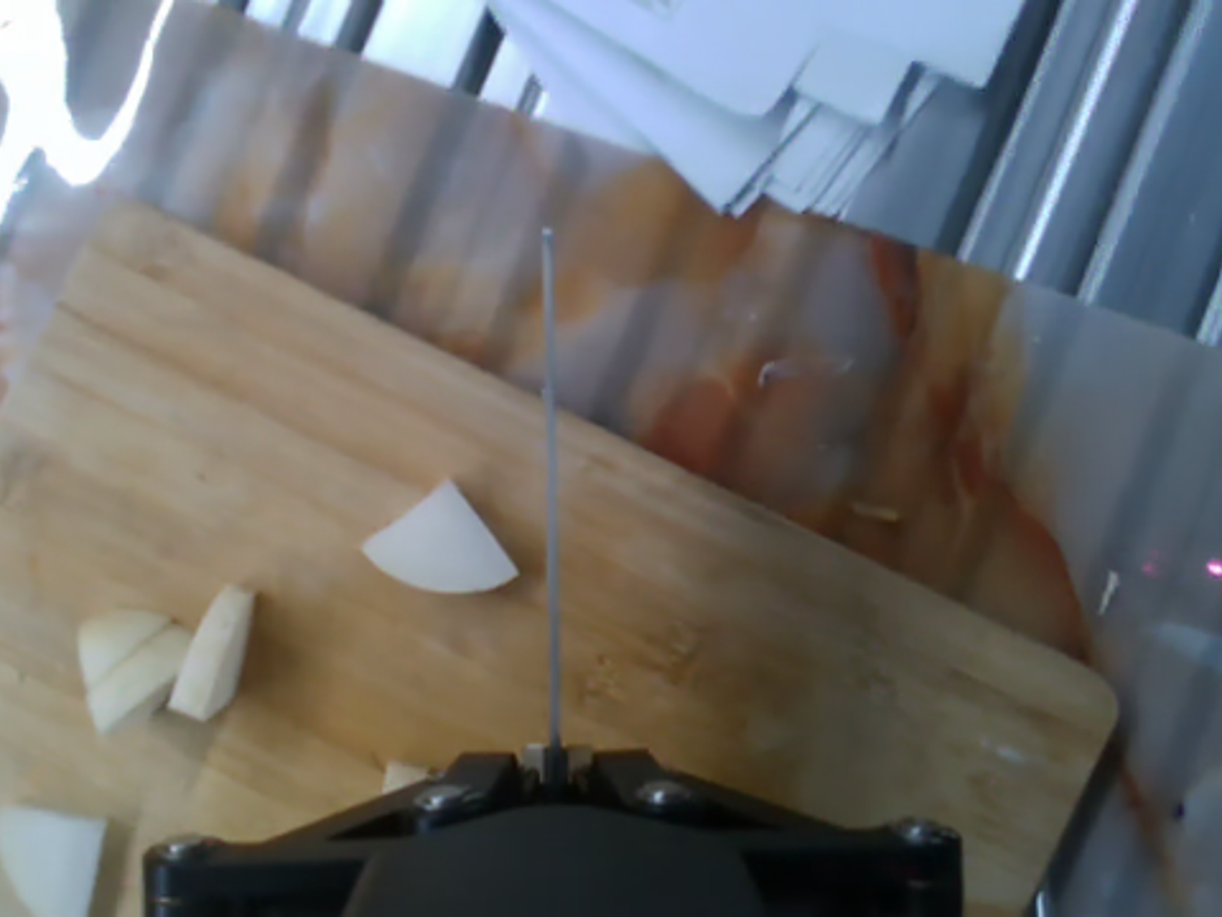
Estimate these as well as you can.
Query: When the radish wedge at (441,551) is moved to the board at (230,424), does it go right or left in the photo?
Result: left
Query: Considering only width, is the radish wedge too wide to pass between fingers opened to 0.48 inches? Return a boolean.
Result: true
